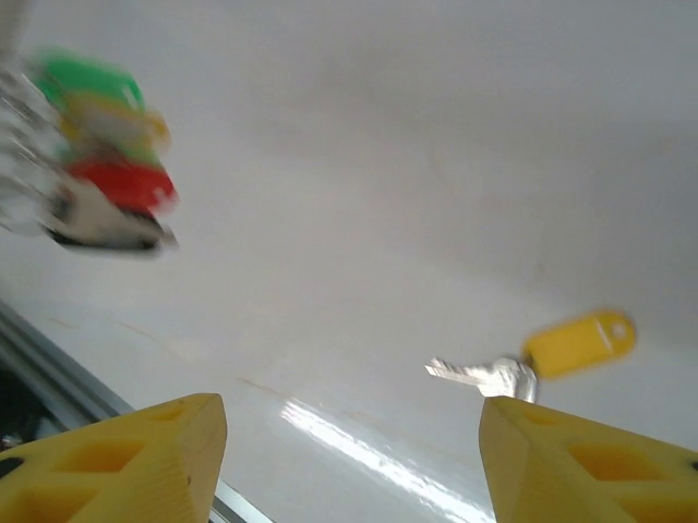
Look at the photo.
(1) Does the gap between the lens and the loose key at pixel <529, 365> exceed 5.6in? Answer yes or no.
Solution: Yes.
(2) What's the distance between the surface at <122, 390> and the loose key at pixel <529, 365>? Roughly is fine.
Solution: About 12in, straight-line.
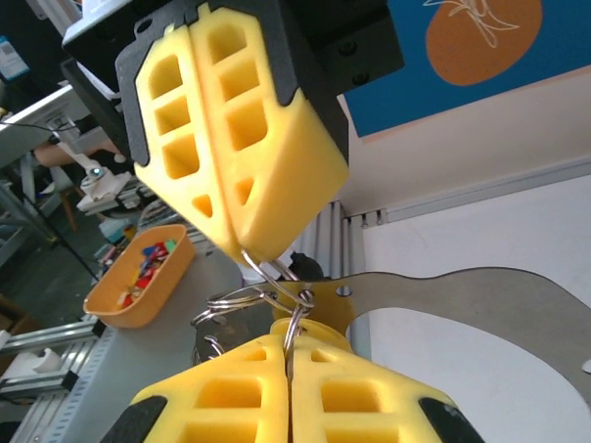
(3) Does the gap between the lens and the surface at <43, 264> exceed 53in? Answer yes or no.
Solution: Yes.
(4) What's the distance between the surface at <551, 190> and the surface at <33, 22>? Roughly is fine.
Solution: About 38in, straight-line.
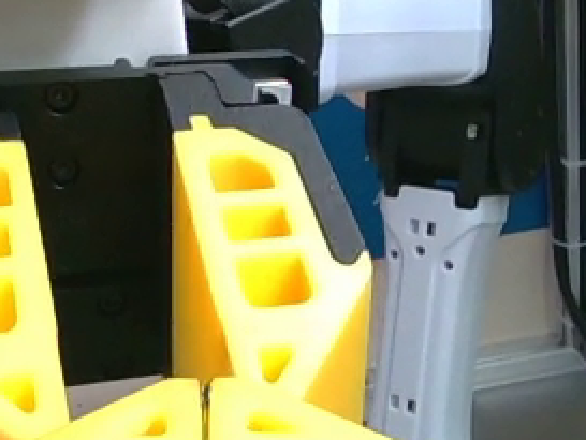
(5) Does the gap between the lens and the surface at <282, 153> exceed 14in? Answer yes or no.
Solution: No.
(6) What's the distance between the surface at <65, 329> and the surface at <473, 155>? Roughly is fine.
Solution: About 14in, straight-line.
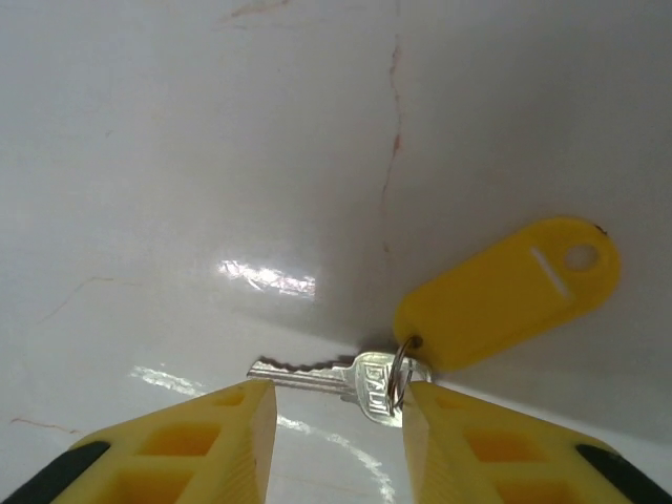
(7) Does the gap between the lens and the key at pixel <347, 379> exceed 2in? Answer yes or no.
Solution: Yes.
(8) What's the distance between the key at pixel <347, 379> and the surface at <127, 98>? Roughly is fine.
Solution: About 4in, straight-line.
